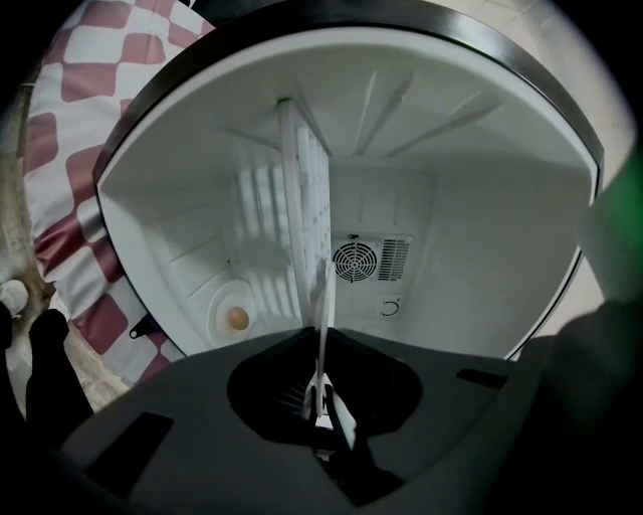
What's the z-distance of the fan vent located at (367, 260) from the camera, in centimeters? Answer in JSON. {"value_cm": 26.1}
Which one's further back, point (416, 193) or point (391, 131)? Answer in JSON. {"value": "point (416, 193)"}
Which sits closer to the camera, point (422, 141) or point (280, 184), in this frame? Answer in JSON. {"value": "point (422, 141)"}
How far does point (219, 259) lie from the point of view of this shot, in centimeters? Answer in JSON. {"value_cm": 25.4}
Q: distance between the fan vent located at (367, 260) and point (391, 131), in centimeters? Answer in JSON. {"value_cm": 20.5}
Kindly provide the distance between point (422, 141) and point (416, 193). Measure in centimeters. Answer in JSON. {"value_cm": 13.7}
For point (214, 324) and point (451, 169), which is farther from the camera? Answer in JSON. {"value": "point (214, 324)"}
